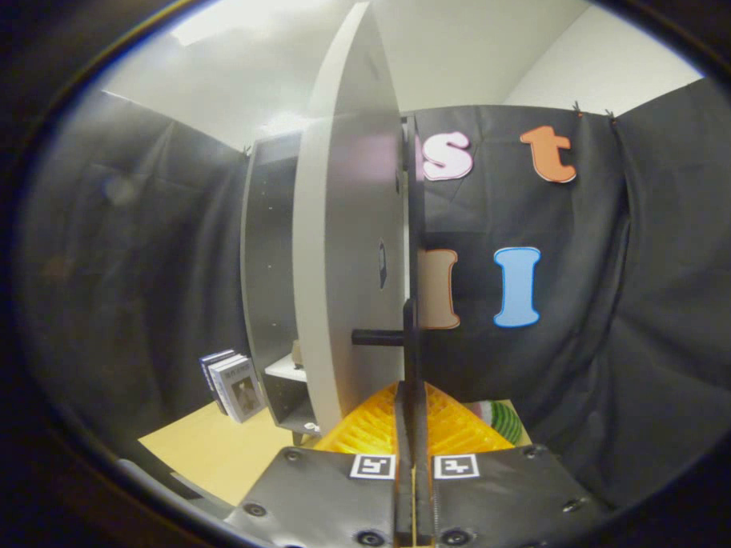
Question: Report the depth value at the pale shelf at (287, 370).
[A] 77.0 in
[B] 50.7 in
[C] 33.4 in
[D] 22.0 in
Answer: [D]

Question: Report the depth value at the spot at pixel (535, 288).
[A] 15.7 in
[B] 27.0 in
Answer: [B]

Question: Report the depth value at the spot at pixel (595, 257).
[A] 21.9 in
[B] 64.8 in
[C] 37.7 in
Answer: [A]

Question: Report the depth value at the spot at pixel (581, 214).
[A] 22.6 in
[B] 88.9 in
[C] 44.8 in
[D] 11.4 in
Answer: [A]

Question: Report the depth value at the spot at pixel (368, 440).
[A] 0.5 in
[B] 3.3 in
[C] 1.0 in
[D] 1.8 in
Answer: [B]

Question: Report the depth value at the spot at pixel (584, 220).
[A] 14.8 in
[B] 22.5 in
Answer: [B]

